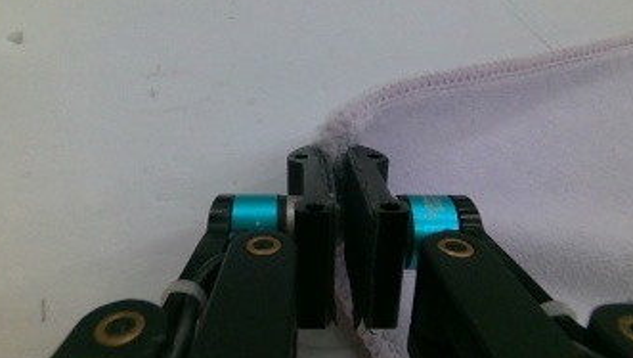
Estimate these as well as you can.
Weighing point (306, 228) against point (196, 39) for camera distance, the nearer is point (306, 228).
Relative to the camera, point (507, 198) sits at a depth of 11.5 cm.
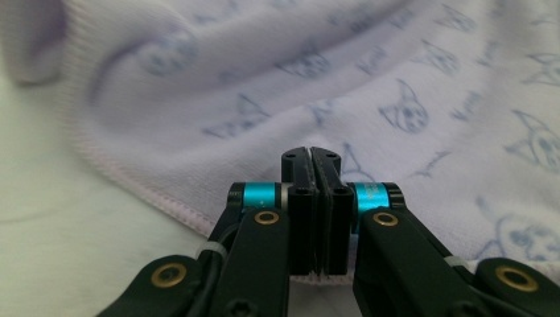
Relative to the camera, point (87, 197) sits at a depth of 10.5 cm.
